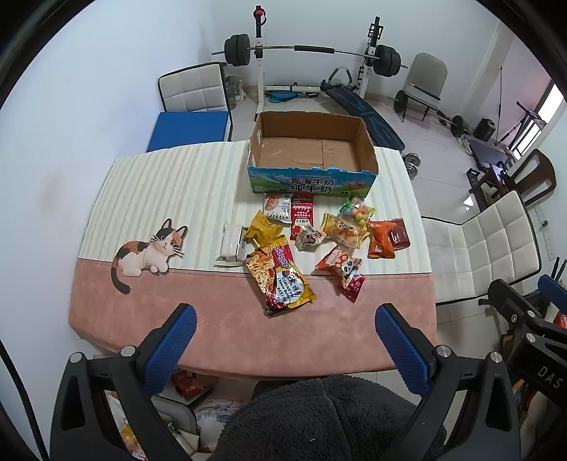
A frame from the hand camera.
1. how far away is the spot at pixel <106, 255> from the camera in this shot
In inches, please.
24 in
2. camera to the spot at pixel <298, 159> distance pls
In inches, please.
29 in
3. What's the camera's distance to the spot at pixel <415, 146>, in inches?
66 in
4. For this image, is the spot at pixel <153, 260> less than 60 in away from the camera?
yep
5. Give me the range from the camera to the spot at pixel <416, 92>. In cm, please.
145 cm
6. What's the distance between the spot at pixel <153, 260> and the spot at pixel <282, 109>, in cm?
185 cm
